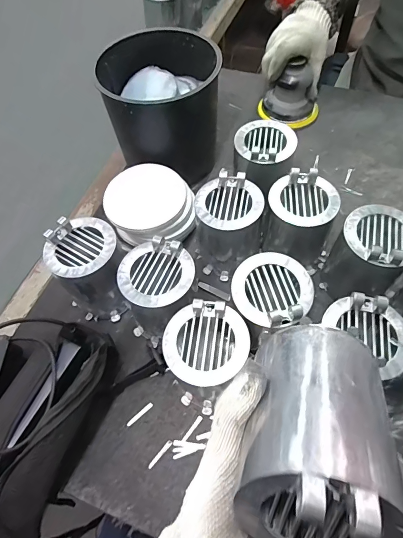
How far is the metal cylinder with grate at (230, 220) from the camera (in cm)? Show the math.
Edge pixels: (224, 168), (224, 270)
Actual span ≈ 13.8 cm
Apparent span = 270 - 168 = 102 px
Focal length ≈ 360 px
Distance from the camera = focal length × actual span / apparent span = 360 × 13.8 / 102 = 48.7 cm
